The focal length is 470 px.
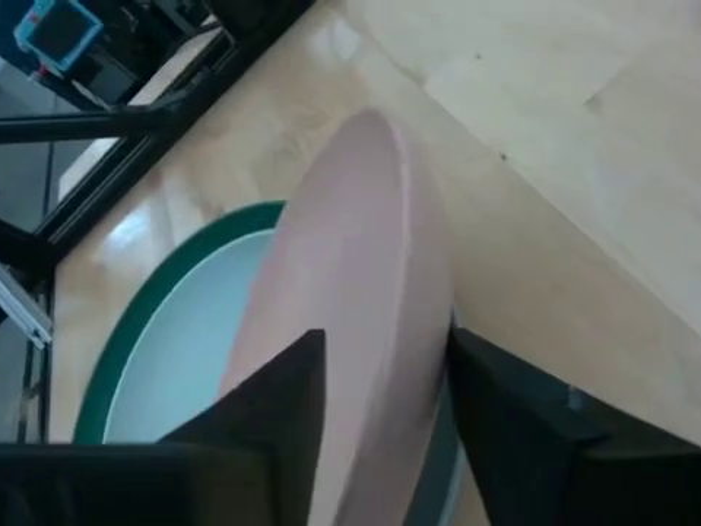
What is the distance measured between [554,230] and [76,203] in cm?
52.6

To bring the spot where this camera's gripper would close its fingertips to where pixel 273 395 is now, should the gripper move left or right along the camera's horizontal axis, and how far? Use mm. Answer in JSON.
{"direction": "left", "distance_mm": 20}

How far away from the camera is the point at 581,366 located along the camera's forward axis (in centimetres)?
19.5

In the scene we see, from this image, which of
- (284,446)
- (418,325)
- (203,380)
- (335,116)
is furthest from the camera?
(335,116)

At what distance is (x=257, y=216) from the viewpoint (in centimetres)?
30.3

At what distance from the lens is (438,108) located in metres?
0.304

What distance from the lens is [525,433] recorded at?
0.071m

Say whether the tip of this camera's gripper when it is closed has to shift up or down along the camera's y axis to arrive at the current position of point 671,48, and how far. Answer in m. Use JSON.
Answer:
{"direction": "up", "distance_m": 0.124}

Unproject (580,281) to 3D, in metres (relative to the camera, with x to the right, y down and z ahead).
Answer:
(0.101, 0.008, 0.210)

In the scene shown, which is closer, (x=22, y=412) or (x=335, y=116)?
(x=335, y=116)

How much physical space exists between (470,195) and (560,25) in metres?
0.118

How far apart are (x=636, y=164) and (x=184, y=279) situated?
279 millimetres

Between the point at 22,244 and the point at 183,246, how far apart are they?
31.0 cm

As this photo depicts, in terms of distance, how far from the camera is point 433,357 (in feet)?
0.320

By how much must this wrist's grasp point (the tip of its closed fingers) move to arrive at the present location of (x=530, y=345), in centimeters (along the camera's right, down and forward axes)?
(7.1, 1.7, 10.0)

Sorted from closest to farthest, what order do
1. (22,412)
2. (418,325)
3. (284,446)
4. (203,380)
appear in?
1. (284,446)
2. (418,325)
3. (203,380)
4. (22,412)

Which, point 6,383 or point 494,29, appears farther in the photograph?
point 6,383

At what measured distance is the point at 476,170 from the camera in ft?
0.875

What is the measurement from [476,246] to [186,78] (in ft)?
1.334

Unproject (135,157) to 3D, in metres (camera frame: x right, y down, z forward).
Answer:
(-0.231, -0.113, 0.499)

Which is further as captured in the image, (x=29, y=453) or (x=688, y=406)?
(x=688, y=406)

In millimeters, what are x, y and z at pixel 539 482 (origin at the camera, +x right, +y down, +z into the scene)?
(27, 31, 67)

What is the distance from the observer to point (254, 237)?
0.307m

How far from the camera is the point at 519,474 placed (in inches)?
2.87

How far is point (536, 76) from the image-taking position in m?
0.272

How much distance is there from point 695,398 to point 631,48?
17.7 centimetres

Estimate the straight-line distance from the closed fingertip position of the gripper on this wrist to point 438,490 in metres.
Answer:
0.106
